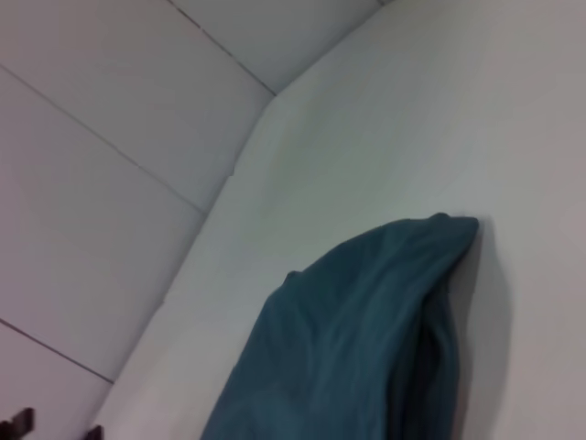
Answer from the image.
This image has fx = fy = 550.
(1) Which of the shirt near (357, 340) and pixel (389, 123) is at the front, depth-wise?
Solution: the shirt near (357, 340)
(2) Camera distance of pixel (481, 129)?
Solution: 54.4 cm
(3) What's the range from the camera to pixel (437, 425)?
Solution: 34.8 cm
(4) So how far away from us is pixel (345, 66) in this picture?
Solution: 105.2 cm
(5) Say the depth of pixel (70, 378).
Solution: 93.1 cm
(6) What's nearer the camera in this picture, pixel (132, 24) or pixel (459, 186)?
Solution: pixel (459, 186)
